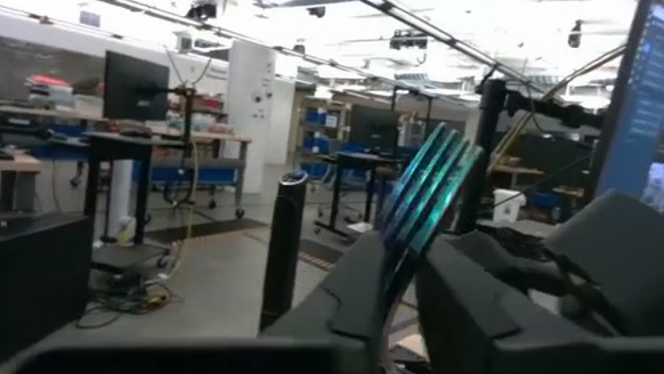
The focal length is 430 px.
How far into the scene is pixel (548,45), counting from the camera (metres)? Answer in a sentence. Pixel (548,45) sits about 4.44 m away.
nearer the camera? pixel (516,326) or pixel (332,256)
Answer in a sentence. That's pixel (516,326).
please estimate depth for pixel (567,370)
Measure in metres. Answer in a sentence. The camera is 0.04 m from pixel (567,370).
